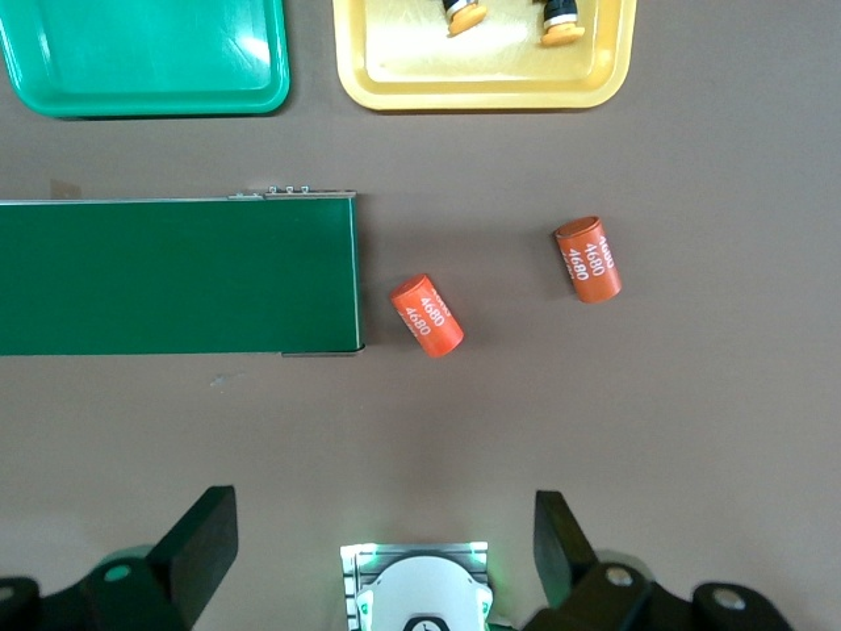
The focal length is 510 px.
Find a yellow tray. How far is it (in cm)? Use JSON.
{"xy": [394, 79], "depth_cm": 48.4}
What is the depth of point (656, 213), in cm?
53.5
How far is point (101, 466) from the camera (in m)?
0.639
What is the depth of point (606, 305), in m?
0.571
